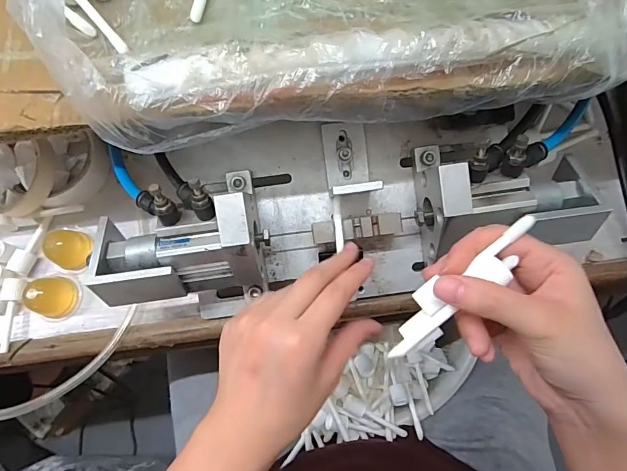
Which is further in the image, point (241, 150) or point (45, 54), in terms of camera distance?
point (241, 150)

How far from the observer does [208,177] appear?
34.7cm

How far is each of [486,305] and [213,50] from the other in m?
0.215

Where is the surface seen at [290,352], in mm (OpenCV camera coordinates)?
(-13, 65, 227)

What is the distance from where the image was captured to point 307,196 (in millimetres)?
347

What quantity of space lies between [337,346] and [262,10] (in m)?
0.228

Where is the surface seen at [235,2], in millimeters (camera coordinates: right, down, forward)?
(-52, -155, 272)

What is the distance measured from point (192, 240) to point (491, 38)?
232mm

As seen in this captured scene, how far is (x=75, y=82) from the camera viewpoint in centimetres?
23.4

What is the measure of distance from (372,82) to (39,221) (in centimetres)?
34.3

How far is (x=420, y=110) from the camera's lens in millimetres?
269

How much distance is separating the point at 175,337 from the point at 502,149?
0.308m

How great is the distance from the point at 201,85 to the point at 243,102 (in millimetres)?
28

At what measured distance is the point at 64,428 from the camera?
986 millimetres

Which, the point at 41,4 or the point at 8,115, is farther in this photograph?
the point at 8,115

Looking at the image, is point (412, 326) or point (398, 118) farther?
point (398, 118)

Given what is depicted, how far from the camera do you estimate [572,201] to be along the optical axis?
30.7 centimetres

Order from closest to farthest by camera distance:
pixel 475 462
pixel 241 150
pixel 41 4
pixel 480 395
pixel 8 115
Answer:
pixel 41 4 < pixel 8 115 < pixel 241 150 < pixel 475 462 < pixel 480 395

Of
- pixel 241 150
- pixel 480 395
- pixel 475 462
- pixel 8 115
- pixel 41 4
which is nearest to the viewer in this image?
pixel 41 4

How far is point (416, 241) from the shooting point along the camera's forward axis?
35.1 cm

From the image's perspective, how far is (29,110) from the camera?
0.263m

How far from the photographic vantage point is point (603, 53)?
235mm

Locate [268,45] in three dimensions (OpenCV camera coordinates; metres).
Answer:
(-0.027, -0.116, 0.248)
